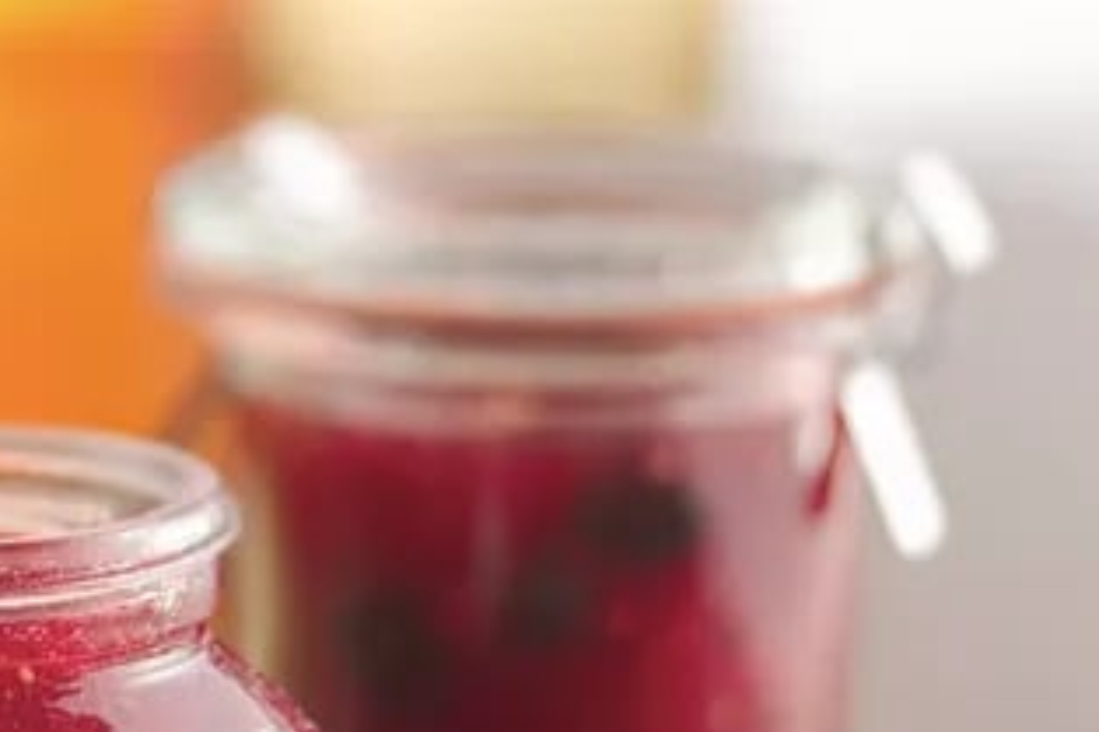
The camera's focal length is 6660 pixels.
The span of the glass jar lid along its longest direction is 75 mm.
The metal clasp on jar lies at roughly 599 mm from the camera.
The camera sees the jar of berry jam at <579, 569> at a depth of 584 mm.
